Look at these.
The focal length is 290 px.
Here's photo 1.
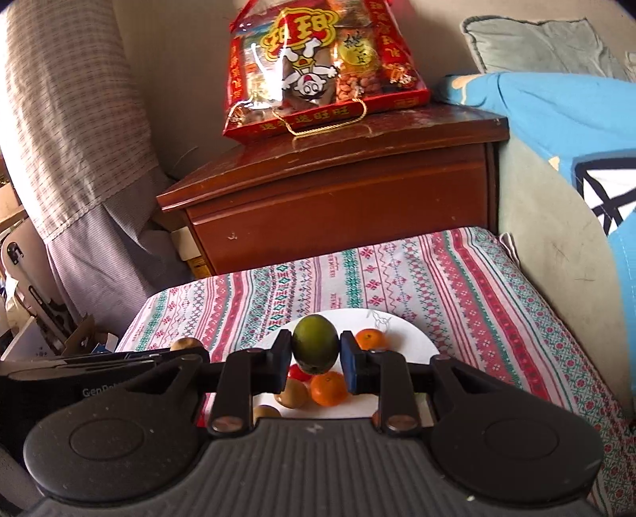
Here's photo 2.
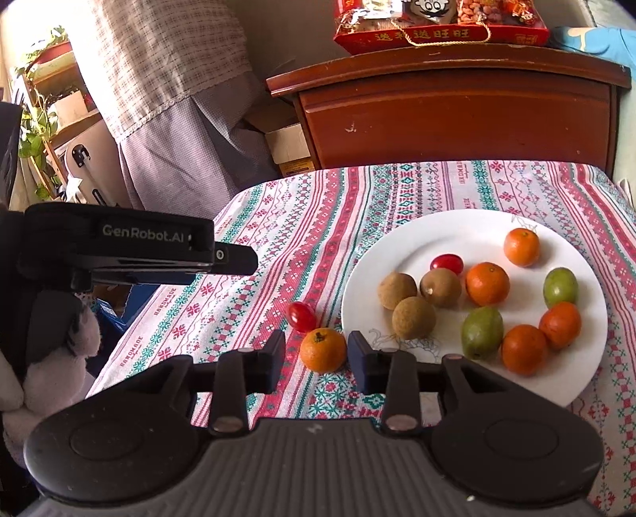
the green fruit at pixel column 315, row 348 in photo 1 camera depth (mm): 133
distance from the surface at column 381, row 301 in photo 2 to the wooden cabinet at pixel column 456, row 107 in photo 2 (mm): 261
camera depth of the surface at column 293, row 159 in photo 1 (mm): 336
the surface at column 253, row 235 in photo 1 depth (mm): 419
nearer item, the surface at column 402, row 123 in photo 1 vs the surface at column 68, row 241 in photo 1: surface at column 402, row 123 in photo 1
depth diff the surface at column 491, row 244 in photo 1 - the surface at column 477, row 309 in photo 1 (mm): 67
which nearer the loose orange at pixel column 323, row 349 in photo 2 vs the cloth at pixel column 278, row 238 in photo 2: loose orange
